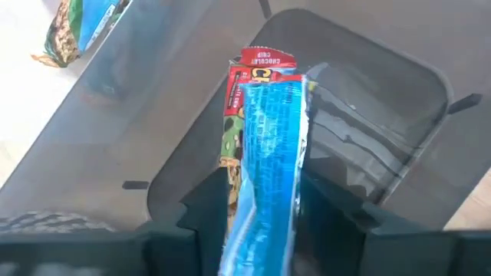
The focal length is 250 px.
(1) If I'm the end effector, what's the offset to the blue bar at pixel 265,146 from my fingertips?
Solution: Left: 0.002 m, up: 0.016 m, forward: 0.002 m
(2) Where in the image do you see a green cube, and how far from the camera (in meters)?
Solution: Not in this picture
